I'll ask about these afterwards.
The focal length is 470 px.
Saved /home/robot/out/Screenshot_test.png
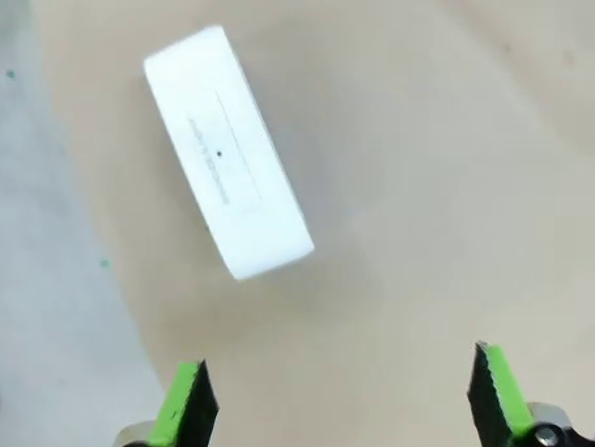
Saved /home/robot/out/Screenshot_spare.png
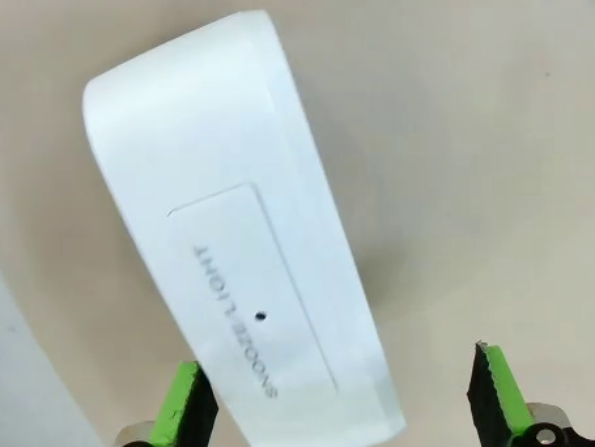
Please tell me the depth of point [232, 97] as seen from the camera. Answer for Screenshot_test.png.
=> 240 mm.
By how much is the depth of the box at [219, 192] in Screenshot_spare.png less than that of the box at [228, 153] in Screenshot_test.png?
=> 138 mm.
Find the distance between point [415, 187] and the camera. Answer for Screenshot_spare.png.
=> 189 mm.
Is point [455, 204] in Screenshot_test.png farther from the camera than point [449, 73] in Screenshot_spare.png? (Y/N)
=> Y.
